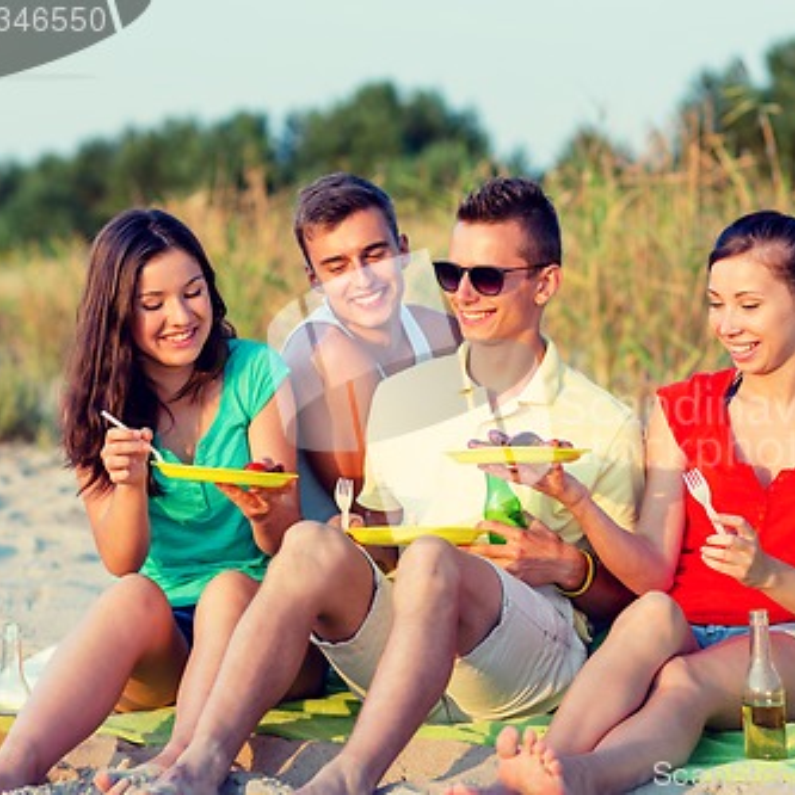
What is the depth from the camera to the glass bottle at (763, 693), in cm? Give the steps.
Opposite edges: (764, 610), (763, 759)
Real size parallel to the image plane ≈ 31.8 cm
Size in the image = √((764 − 763)² + (759 − 610)²) = 149 px
Focal length ≈ 1630 px
Distance from the camera = focal length × real size / size in the image = 1630 × 31.8 / 149 = 347.9 cm
